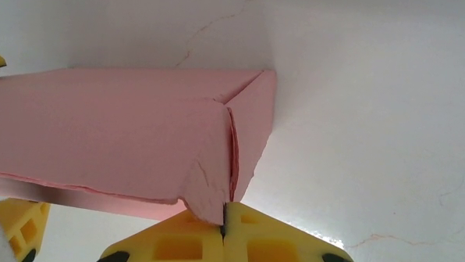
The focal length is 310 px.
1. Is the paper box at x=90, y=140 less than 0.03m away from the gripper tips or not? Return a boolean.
False
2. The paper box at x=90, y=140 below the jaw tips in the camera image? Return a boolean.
False
